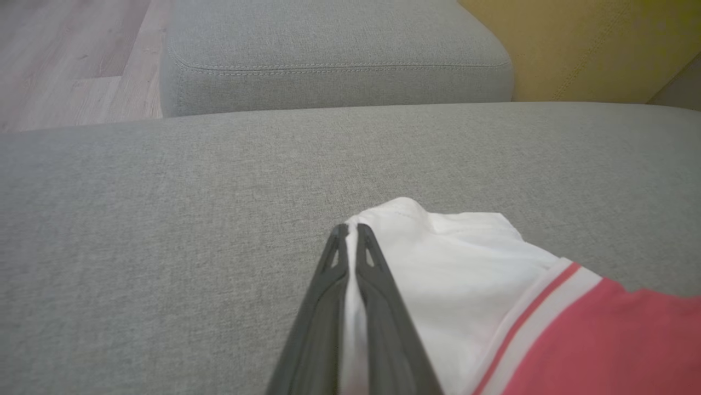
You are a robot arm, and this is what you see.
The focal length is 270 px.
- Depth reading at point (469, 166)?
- 191 mm or so.
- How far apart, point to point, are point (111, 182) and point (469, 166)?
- Approximately 229 mm.
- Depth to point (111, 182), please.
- Point (111, 182) sits about 152 mm away.
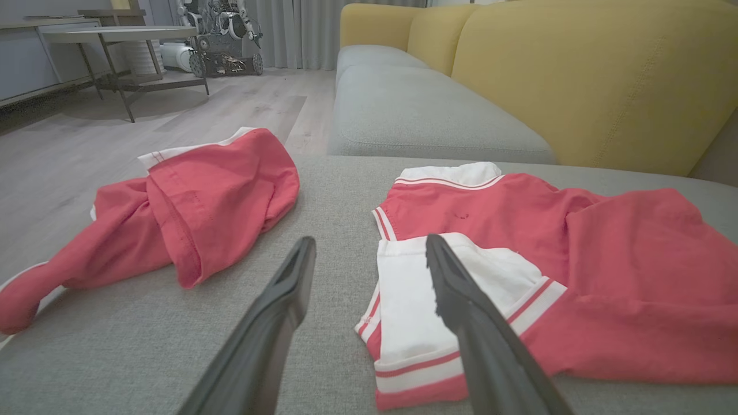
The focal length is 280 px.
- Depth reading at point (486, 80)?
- 1135 mm or so.
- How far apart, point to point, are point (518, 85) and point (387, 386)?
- Approximately 1047 mm.
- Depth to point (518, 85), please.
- Point (518, 85) sits about 922 mm away.
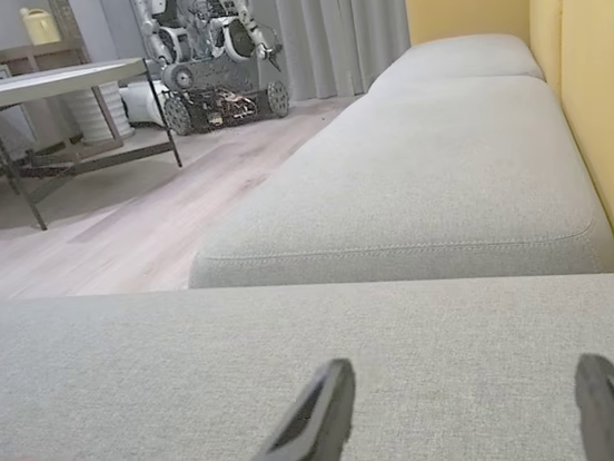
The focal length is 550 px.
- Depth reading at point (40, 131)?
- 3439 mm or so.
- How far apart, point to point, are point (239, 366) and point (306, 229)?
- Approximately 354 mm.
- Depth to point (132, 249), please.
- Point (132, 249) sits about 1891 mm away.
